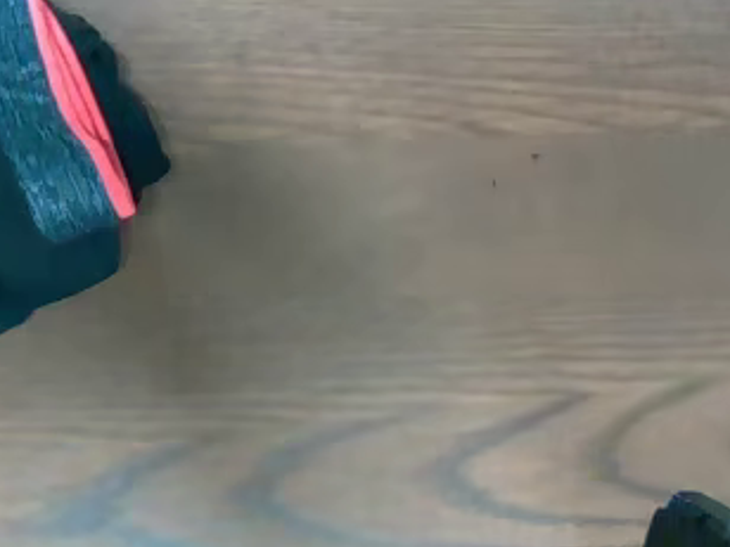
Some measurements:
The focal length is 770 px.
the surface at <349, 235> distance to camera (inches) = 19.4
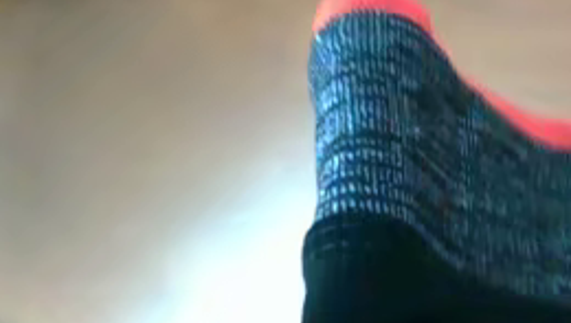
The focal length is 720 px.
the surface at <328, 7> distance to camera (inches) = 11.1
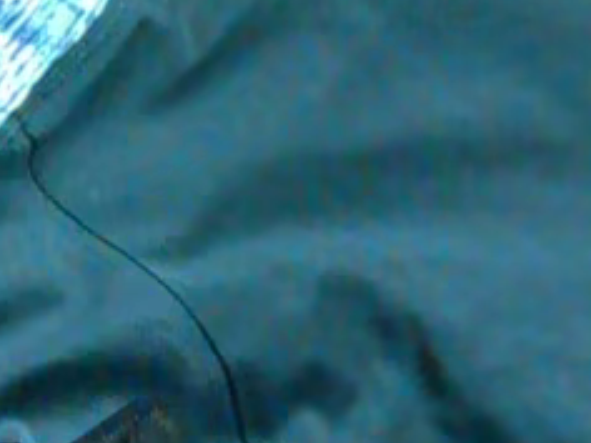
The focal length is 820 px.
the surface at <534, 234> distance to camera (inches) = 8.2
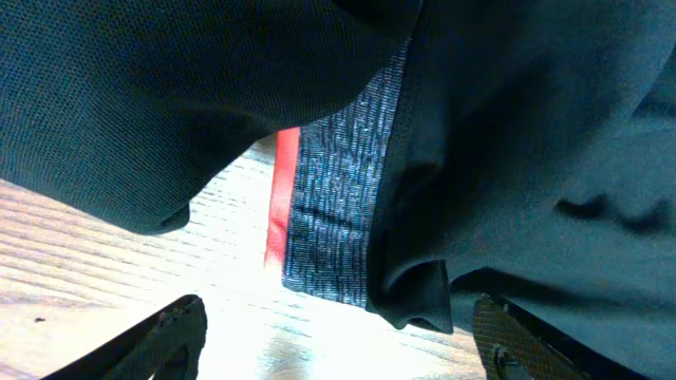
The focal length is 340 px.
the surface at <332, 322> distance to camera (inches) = 7.2
